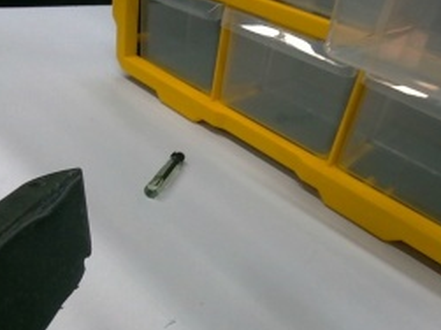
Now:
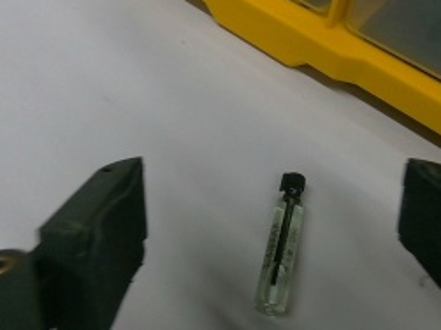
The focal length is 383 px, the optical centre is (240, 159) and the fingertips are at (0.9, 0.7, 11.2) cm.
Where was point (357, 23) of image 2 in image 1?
[228, 101]
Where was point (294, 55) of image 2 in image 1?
[196, 114]
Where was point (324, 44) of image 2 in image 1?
[208, 107]
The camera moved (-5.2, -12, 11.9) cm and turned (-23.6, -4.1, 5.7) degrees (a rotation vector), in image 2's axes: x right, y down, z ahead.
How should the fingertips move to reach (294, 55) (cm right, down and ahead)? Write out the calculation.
In image 1: (196, 114)
Lens distortion: small
Corrected for the turn = (196, 114) rotated by (23.6, 4.1, -5.7) degrees = (206, -59)
Shift in y = -59 - 55 = -114 px
Pixels from centre = -59 - 159 = -218 px
Depth = (focal length × move down - pixels from centre × move ahead) / shift = (383 × (-12) - (-218) × 11.9) / (-114) = (-4596 - (-2594.2)) / (-114) = -2001.8 / (-114) = 17.6 cm
Right of the camera = (x - centre x) × depth / focal length = (294 - 240) × 17.6 / 383 = 2.5 cm
Down from the camera = (y - centre y) × depth / focal length = (55 - 159) × 17.6 / 383 = -4.8 cm
Offset = (right, down, depth) - fingertips = (2.5, -4.8, 17.6) - (0.9, 0.7, 11.2) = (1.6, -5.5, 6.4) cm
Between the fingers? no
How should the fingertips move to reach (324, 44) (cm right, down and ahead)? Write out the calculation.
In image 1: (208, 107)
Lens distortion: small
Corrected for the turn = (208, 107) rotated by (23.6, 4.1, -5.7) degrees = (218, -70)
Shift in y = -70 - 44 = -114 px
Pixels from centre = -70 - 159 = -229 px
Depth = (focal length × move down - pixels from centre × move ahead) / shift = (383 × (-12) - (-229) × 11.9) / (-114) = (-4596 - (-2725.1)) / (-114) = -1870.9 / (-114) = 16.4 cm
Right of the camera = (x - centre x) × depth / focal length = (324 - 240) × 16.4 / 383 = 3.6 cm
Down from the camera = (y - centre y) × depth / focal length = (44 - 159) × 16.4 / 383 = -4.9 cm
Offset = (right, down, depth) - fingertips = (3.6, -4.9, 16.4) - (0.9, 0.7, 11.2) = (2.7, -5.6, 5.2) cm
Between the fingers? no
